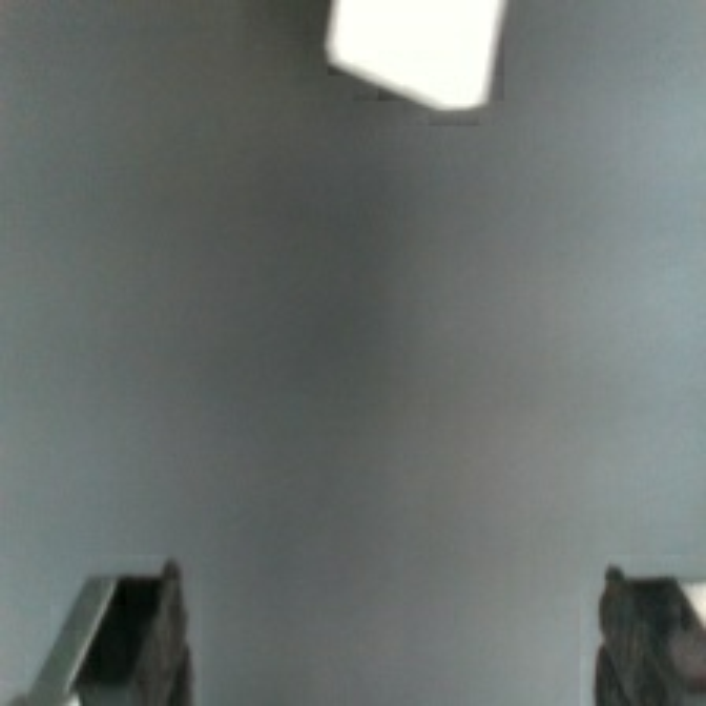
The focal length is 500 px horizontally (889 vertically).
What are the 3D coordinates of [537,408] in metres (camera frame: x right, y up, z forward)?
(0.053, -0.010, 0.147)

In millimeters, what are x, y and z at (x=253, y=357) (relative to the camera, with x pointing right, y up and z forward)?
(-29, -2, 140)

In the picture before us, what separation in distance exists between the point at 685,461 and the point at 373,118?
11.2cm

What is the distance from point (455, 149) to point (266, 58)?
0.052 metres

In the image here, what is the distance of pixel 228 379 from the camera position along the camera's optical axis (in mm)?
141

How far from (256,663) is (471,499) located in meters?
0.072

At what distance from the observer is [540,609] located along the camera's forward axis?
0.516 ft

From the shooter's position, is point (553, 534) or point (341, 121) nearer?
point (341, 121)

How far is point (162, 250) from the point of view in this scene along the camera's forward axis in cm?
13.5

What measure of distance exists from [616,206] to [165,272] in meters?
0.125

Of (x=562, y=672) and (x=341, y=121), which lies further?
(x=562, y=672)

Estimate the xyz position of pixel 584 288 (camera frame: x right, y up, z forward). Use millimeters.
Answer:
(64, 9, 142)

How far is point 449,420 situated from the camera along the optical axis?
0.145 metres

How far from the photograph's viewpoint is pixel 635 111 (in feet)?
0.450

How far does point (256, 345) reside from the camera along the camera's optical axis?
140 mm

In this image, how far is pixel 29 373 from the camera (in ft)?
0.462

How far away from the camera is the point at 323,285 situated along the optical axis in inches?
5.43

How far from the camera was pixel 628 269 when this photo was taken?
142mm

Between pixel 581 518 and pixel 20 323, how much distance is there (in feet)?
0.547

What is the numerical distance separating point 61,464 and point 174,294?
0.151ft
